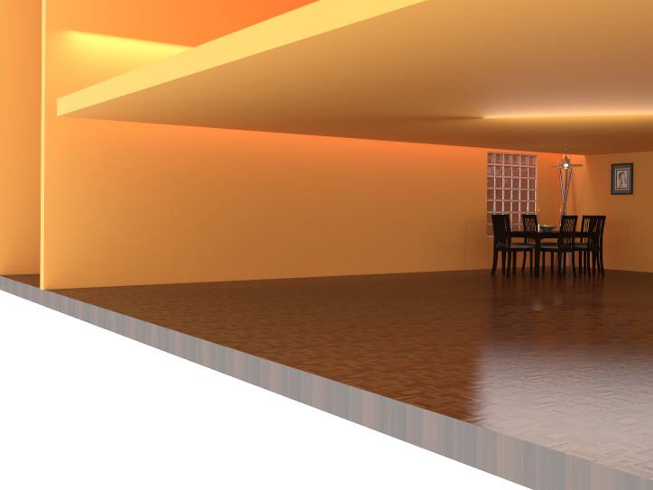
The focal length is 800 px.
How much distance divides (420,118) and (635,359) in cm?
365

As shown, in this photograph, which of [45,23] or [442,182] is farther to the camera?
[442,182]

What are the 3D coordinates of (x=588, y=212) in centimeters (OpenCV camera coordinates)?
(400, -50, 1221)

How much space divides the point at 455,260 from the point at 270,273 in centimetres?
303

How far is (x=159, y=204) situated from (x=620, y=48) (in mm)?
5700

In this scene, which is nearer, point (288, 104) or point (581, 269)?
point (288, 104)

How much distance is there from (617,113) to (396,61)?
317cm

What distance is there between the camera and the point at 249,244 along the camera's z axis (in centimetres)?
945

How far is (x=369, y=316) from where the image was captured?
20.7 ft

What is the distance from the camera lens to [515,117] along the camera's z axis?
24.4 ft

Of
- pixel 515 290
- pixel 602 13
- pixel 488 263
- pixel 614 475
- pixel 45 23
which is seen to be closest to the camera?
pixel 614 475

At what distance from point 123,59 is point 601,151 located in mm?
6757

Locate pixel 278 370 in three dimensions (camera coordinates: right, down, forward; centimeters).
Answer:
(-26, 68, 435)

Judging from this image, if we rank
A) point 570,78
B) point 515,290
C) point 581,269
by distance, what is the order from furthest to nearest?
point 581,269
point 515,290
point 570,78

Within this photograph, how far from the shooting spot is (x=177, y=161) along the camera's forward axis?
8883 millimetres

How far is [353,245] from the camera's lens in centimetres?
1031

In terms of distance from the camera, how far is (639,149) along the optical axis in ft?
36.0

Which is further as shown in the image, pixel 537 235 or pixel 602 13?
pixel 537 235

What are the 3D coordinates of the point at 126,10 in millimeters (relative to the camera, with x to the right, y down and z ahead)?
(-2137, -2508, 8476)

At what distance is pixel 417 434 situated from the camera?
11.2ft

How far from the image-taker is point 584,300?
7.58m

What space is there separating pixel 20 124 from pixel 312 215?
3781 millimetres

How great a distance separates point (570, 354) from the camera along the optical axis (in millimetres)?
4723
